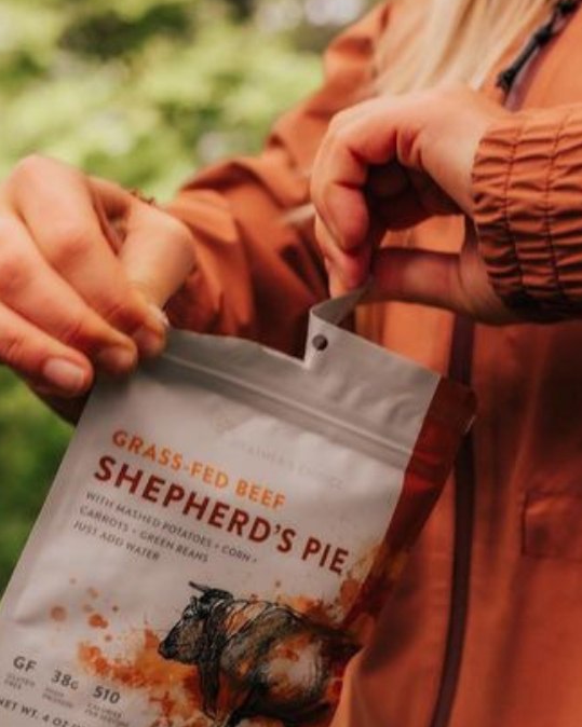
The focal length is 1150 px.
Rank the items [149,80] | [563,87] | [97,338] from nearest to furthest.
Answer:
[97,338], [563,87], [149,80]

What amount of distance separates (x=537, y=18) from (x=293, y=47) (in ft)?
20.5

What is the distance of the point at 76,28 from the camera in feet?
16.4

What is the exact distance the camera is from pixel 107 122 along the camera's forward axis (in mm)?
4253

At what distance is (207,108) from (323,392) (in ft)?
11.7

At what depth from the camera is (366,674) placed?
1149 millimetres

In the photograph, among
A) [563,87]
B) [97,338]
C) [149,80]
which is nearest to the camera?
[97,338]

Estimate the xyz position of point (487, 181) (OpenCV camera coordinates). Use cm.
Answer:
(14, -13, 88)

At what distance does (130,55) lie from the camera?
4.98m

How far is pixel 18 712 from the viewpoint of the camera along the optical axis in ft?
2.98

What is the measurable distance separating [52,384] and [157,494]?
0.12 m

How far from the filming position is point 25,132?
4.30 metres

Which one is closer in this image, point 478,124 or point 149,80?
point 478,124

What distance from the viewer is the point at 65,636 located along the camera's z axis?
92 centimetres

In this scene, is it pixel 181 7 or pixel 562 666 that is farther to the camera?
pixel 181 7

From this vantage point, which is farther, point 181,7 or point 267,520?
point 181,7

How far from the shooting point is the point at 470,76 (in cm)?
123

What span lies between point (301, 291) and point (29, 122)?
10.5ft

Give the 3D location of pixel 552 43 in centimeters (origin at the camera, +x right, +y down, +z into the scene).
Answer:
(24, -30, 113)

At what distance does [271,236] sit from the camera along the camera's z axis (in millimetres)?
1272

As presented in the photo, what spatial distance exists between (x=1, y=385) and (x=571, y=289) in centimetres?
355

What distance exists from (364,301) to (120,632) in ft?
1.18

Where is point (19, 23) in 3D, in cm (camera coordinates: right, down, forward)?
(-112, -140, 481)
